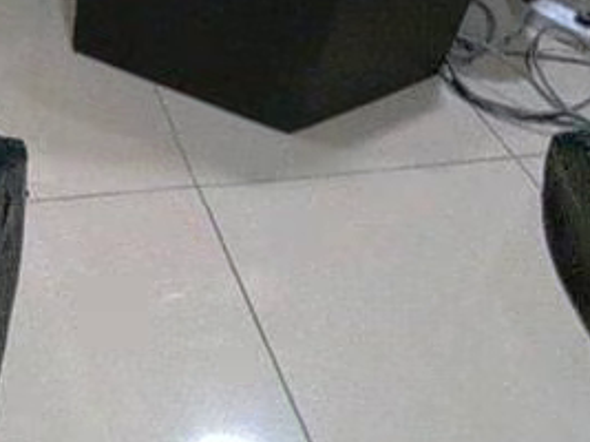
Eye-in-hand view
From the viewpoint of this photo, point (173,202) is 1.137 m away.
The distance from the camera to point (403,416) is 1.006 m.
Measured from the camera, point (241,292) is 1.065 m away.
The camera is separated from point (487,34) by 1.525 m.
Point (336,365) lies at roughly 1.028 m from the camera.
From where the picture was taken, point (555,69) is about 1.571 m away.
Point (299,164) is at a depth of 1.241 m.
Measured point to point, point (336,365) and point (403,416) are 0.086 m apart.
